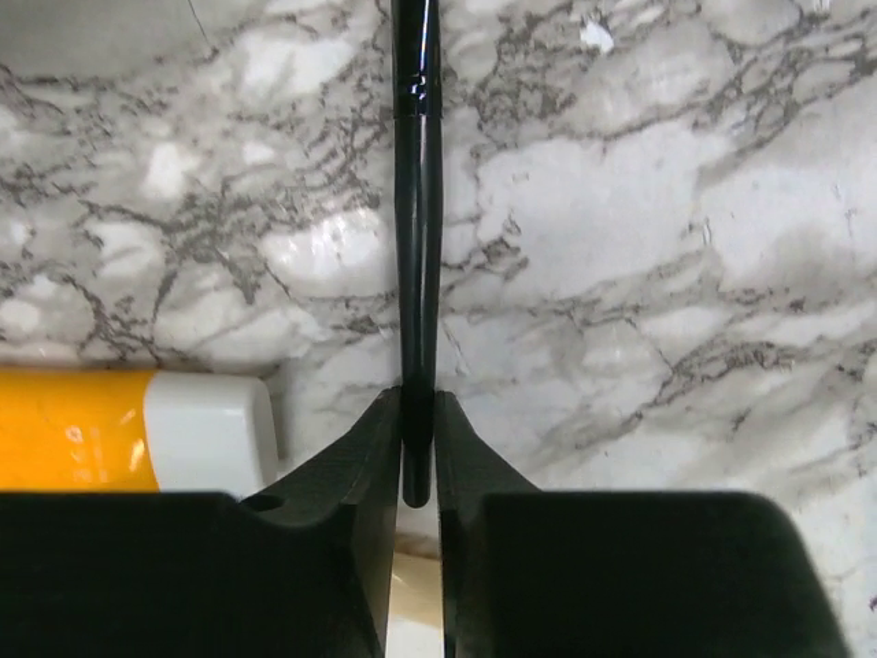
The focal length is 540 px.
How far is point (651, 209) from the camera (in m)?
0.141
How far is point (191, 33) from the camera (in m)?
0.129
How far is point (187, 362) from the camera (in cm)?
14.9
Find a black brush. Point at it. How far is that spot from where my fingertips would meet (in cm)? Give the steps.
Where the fingertips would meet: pixel (418, 403), depth ≈ 14.9 cm
Black brush: pixel (418, 206), depth ≈ 12.6 cm
Ahead = object depth − fingertip depth = 12.6 − 14.9 = -2.3 cm
Right of the fingertips ≈ 0.1 cm
Down from the fingertips ≈ -4.9 cm
Straight-line distance = √(ahead² + right² + down²) = √((-2.3)² + 0.1² + (-4.9)²) = 5.4 cm
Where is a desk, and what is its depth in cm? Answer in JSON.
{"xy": [658, 206], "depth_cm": 14.1}
